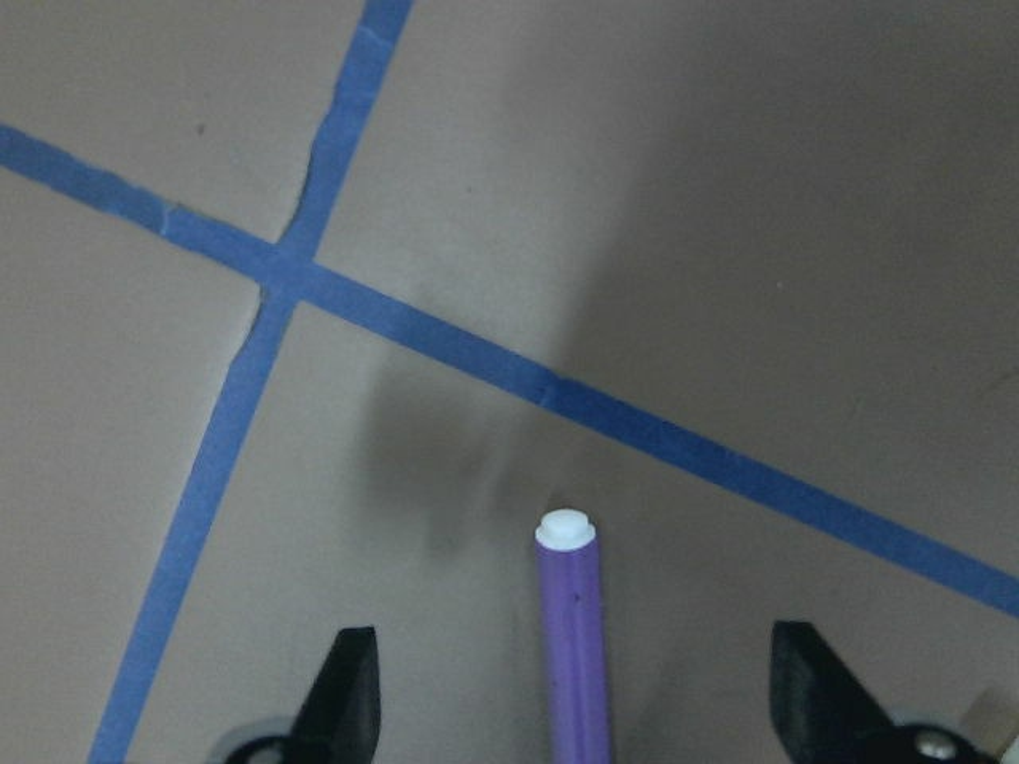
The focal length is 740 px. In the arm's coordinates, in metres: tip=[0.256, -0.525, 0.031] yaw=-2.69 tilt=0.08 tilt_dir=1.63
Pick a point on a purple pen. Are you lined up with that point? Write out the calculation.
Purple pen: at (567, 545)
Going straight down, the gripper lands at: (567, 596)
Offset right in the image ≈ 0.000 m
Offset up in the image ≈ 0.014 m
Image right, in the arm's axes = (cos(yaw), sin(yaw)) = (cos(-2.69), sin(-2.69)) = (-0.900, -0.436)
Image up, in the arm's axes = (-sin(yaw), cos(yaw)) = (0.436, -0.900)
Move = offset right × image right + offset up × image up = 0.000 × (-0.900, -0.436) + 0.014 × (0.436, -0.900) = (0.006, -0.013) m
New position = tip + move = (0.256, -0.525) + (0.006, -0.013) = (0.262, -0.538) m
Distance to move = √(0.006² + (-0.013)²) = 0.014 m
Lined up (within 0.02 m)? 0.014 < 0.02, so yes
